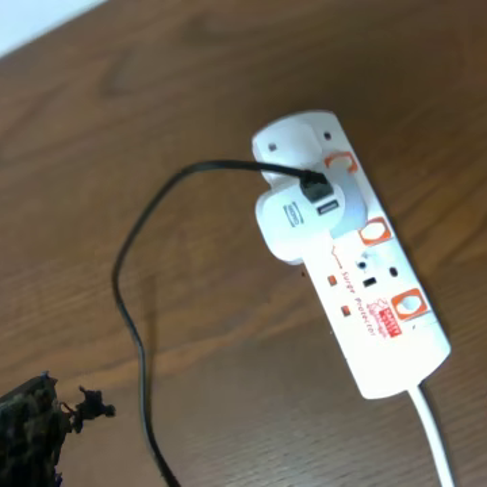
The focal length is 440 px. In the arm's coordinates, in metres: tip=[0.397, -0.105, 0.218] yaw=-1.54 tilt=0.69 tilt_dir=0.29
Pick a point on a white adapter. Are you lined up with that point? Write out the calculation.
White adapter: at (329, 232)
Going straight down, the gripper lands at: (332, 362)
Error right in the picture ≈ 0.004 m
Error up in the picture ≈ 0.084 m
Picture right, in the arm's axes = (cos(yaw), sin(yaw)) = (cos(-1.54), sin(-1.54)) = (0.031, -1.000)
Picture up, in the arm's axes = (-sin(yaw), cos(yaw)) = (1.000, 0.031)
Move = error right × picture right + error up × picture up = 0.004 × (0.031, -1.000) + 0.084 × (1.000, 0.031) = (0.084, -0.001) m
Target = tip + move = (0.397, -0.105) + (0.084, -0.001) = (0.481, -0.106) m
Length of the move = √(0.084² + (-0.001)²) = 0.084 m
Lined up (within 0.02 m)? 0.084 ≥ 0.02, so no
